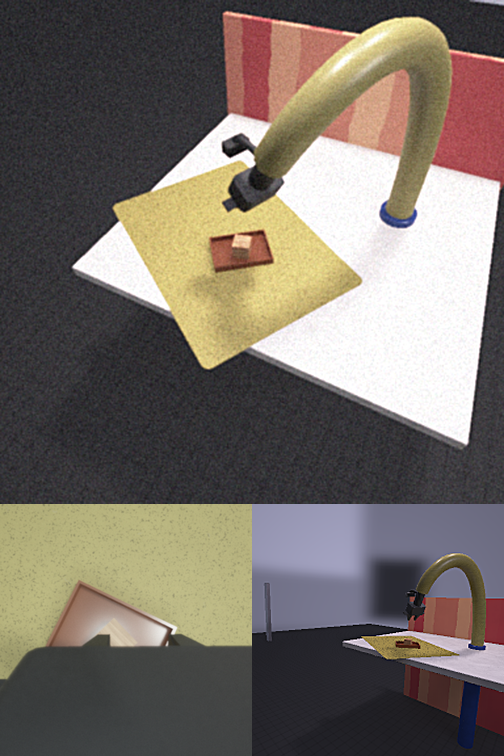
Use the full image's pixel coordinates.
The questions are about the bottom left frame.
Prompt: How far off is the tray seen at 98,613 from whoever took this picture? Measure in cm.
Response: 26.8 centimetres

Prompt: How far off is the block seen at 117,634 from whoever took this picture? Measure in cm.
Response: 23.2 centimetres

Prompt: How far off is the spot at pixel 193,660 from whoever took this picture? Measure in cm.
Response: 5.8 centimetres

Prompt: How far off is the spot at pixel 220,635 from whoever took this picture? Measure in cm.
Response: 28.3 centimetres

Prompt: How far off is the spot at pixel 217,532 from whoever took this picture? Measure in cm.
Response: 28.9 centimetres

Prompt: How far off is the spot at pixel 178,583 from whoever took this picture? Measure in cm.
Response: 28.1 centimetres

